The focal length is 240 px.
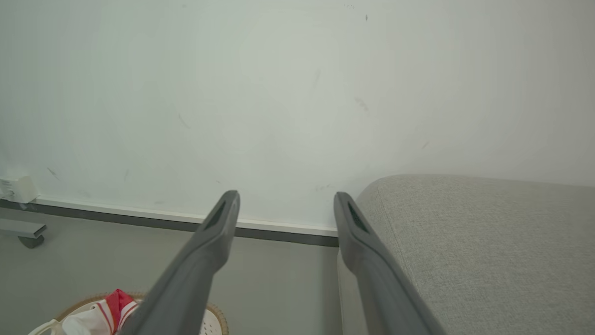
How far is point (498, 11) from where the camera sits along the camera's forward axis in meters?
0.443

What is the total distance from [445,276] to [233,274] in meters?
0.537

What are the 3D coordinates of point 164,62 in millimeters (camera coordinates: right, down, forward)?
(-299, -235, 533)

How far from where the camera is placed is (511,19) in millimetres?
446

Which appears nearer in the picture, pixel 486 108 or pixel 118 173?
pixel 486 108

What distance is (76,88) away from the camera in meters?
0.573

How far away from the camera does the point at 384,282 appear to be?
64 mm

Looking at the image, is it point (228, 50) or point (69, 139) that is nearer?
point (228, 50)

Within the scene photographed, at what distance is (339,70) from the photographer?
515 millimetres

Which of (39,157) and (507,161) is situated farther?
(39,157)

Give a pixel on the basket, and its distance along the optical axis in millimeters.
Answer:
[211,326], 404 millimeters

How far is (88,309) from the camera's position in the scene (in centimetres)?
38.0

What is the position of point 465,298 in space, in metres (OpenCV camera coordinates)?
(0.165, 0.128, 0.225)

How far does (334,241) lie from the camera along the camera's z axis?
0.721m

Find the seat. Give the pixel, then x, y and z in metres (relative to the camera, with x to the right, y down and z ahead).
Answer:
[492,243], at (0.231, 0.090, 0.276)

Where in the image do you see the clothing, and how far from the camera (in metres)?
(118, 301), 0.384 metres

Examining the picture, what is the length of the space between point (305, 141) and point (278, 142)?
2.70 inches

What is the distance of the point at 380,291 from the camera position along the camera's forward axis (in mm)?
62

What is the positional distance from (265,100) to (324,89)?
133 millimetres

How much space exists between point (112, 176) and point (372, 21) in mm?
795
